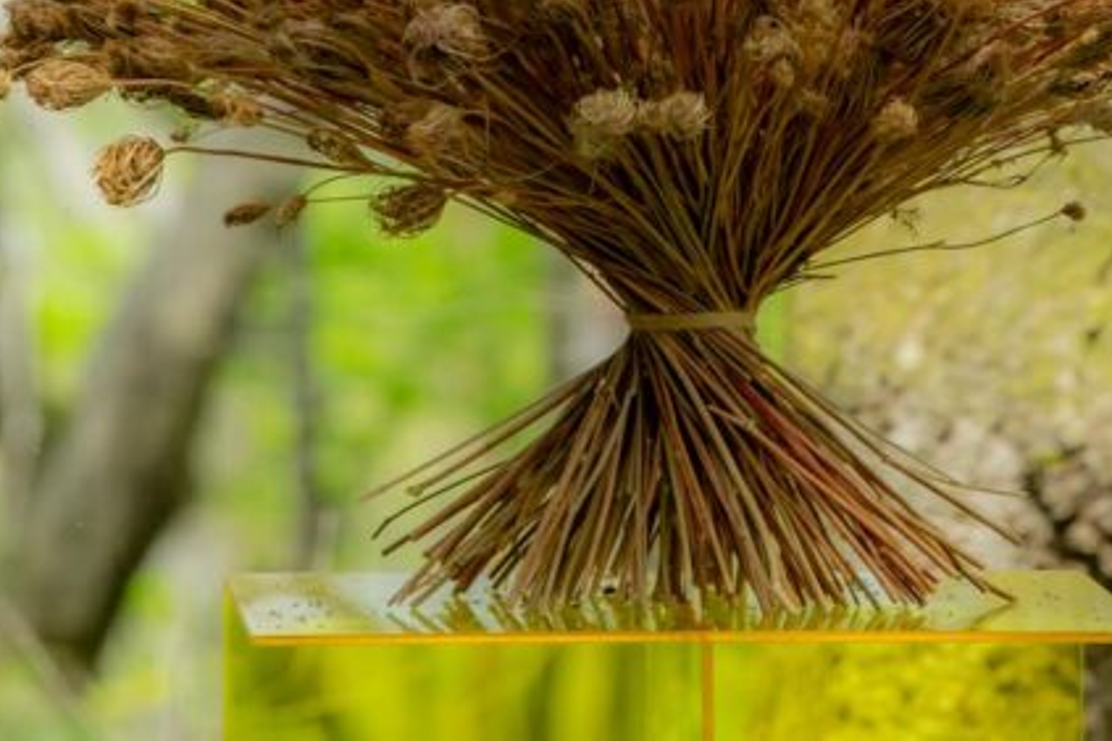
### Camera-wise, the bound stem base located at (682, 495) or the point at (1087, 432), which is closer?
The bound stem base located at (682, 495)

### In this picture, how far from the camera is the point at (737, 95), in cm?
Approximately 122.5 cm

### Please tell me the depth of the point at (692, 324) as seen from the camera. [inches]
Approximately 49.7 in

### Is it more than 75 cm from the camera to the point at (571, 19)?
Yep

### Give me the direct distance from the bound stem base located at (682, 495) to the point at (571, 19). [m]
Approximately 0.154 m

